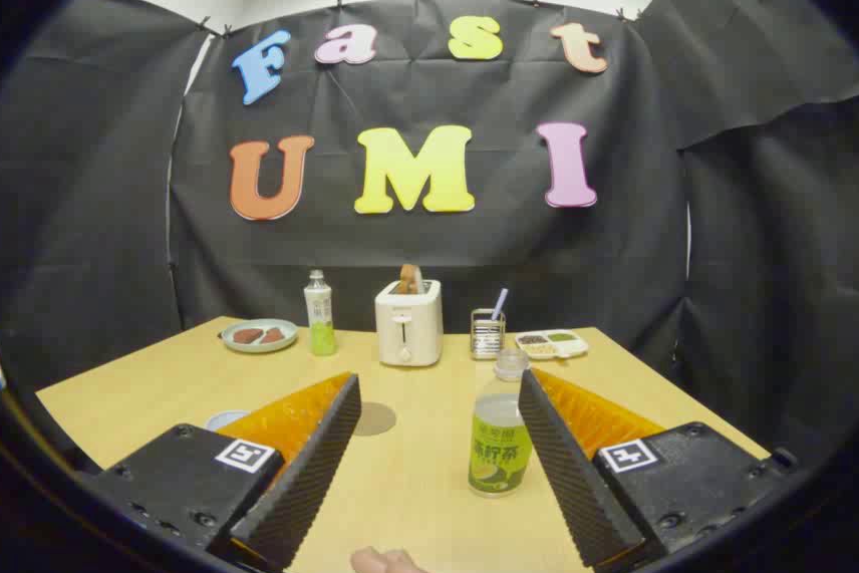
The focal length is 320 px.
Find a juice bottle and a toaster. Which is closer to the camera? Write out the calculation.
Juice bottle: at (499, 432), depth ≈ 22.4 cm
Toaster: at (408, 322), depth ≈ 59.3 cm
Comparison: 22.4 < 59.3
Closer: juice bottle
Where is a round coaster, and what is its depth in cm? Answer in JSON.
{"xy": [373, 418], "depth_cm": 40.0}
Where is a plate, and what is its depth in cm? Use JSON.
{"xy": [260, 335], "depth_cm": 65.3}
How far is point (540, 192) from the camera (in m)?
0.873
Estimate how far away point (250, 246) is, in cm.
83.8
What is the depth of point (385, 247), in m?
0.872
